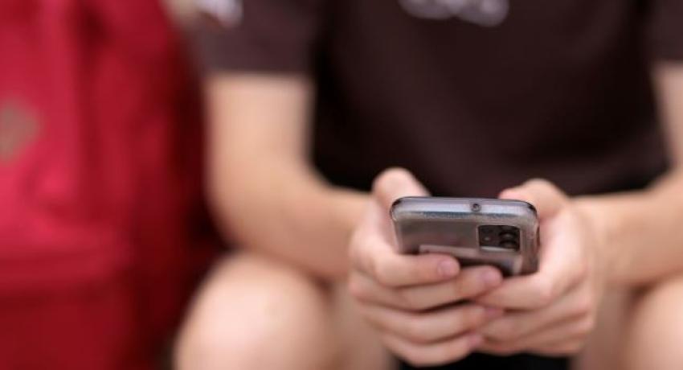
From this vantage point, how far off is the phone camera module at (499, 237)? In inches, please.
32
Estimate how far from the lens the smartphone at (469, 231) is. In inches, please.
31
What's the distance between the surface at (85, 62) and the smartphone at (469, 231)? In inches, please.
16
